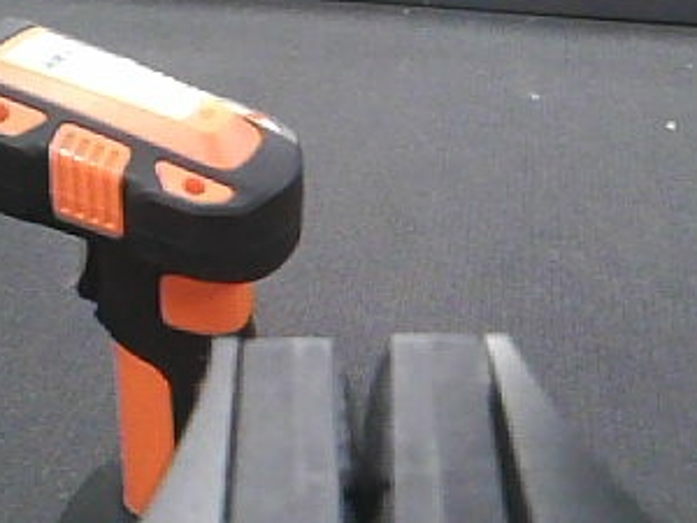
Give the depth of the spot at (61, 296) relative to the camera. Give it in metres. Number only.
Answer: 0.555
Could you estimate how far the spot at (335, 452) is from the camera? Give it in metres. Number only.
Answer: 0.100
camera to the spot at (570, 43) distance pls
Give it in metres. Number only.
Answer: 0.874
